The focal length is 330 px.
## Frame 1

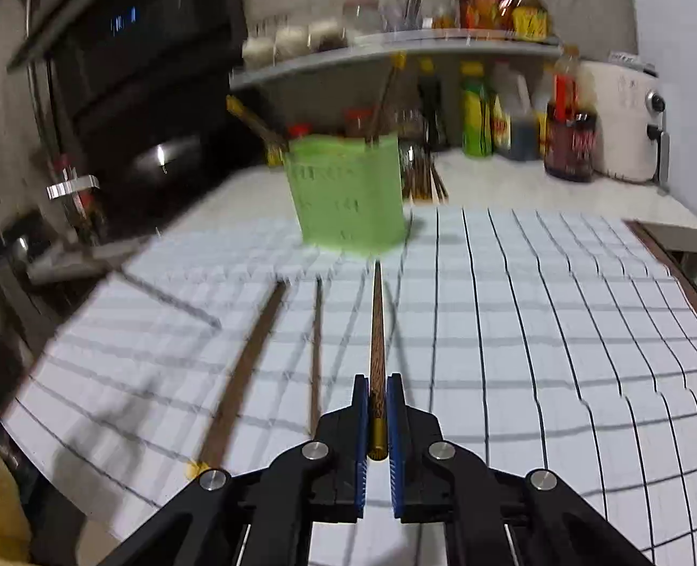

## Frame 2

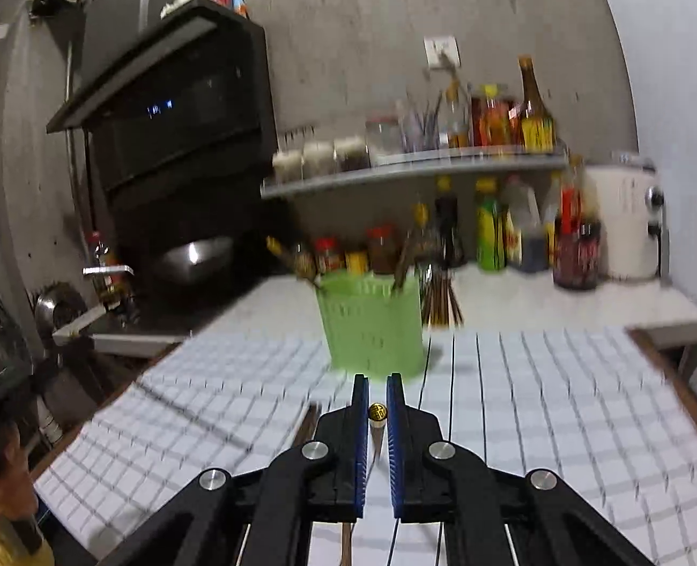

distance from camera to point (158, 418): 430 mm
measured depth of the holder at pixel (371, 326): 427 mm
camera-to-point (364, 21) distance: 733 mm
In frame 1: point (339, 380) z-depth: 258 mm
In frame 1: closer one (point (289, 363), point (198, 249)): point (289, 363)
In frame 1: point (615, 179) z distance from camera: 548 mm
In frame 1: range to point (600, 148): 530 mm
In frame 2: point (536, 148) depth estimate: 639 mm
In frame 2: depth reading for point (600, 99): 616 mm
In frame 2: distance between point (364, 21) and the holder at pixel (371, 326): 869 mm
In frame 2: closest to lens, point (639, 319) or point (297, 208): point (639, 319)
